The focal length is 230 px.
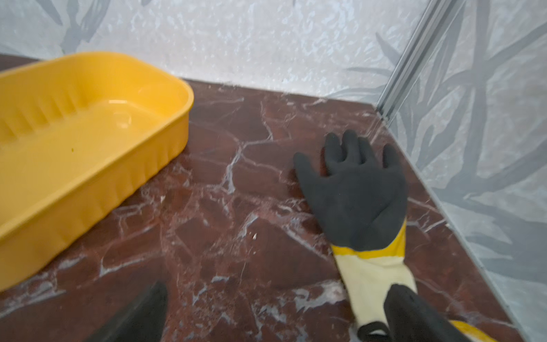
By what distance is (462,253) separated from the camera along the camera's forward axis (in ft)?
0.892

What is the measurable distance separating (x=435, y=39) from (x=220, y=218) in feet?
1.514

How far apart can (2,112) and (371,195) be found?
39.4 centimetres

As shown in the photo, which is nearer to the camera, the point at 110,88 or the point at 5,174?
the point at 5,174

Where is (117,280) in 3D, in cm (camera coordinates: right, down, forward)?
(-12.5, 8.1, 19.1)

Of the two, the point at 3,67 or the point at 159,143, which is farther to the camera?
the point at 3,67

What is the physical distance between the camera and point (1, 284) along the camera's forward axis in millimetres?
161

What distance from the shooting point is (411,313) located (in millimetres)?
80

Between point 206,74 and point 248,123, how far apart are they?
0.532 ft

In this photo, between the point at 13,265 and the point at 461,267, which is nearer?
the point at 13,265

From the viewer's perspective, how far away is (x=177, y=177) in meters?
0.267

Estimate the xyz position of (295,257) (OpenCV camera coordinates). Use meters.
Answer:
(0.022, 0.078, 0.231)

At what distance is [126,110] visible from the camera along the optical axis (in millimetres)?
309

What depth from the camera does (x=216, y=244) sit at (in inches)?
8.87

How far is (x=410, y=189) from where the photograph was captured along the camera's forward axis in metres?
0.326

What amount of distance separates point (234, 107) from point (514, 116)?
0.383 meters

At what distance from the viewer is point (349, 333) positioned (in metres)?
0.198

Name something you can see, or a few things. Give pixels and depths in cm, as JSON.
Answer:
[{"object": "black glove", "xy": [352, 196], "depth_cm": 26.1}]
